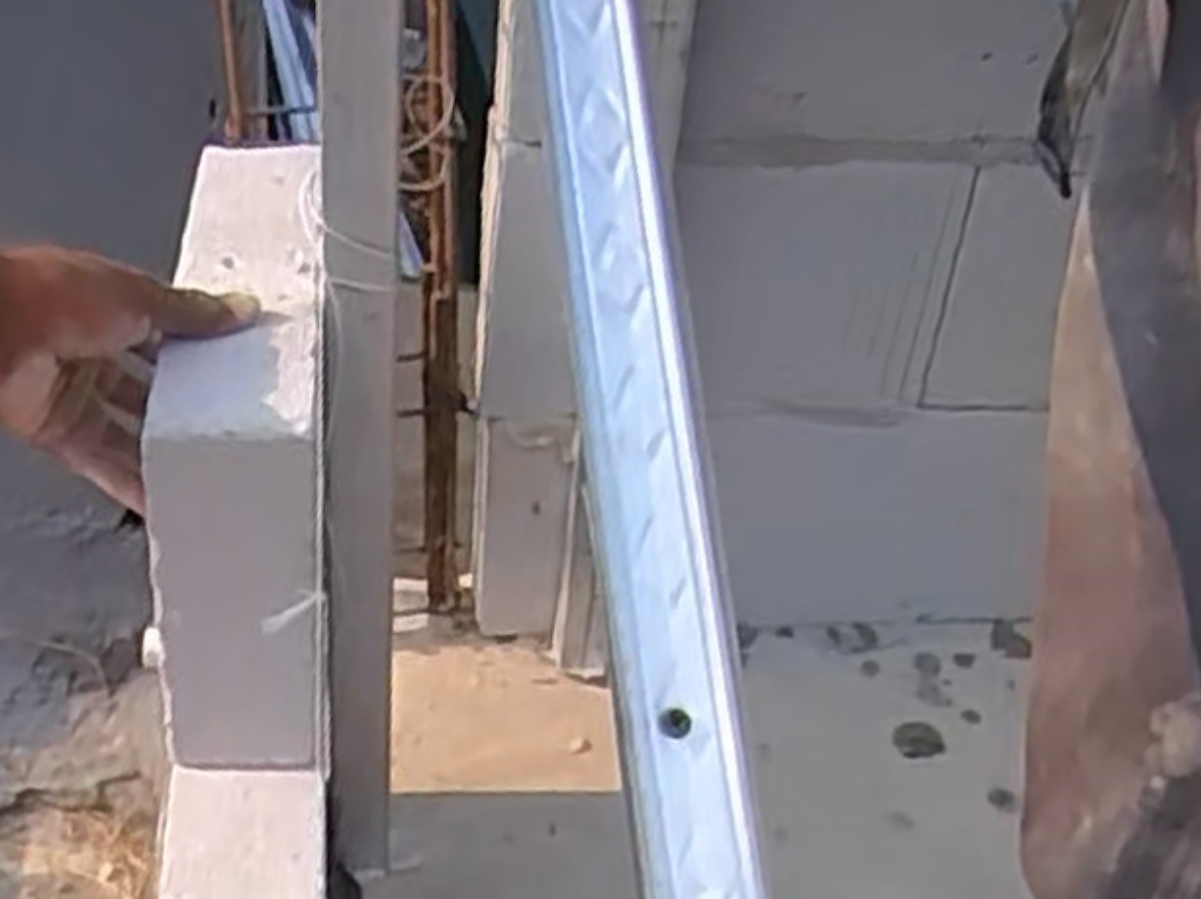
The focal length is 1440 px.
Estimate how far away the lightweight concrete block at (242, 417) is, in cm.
76.2
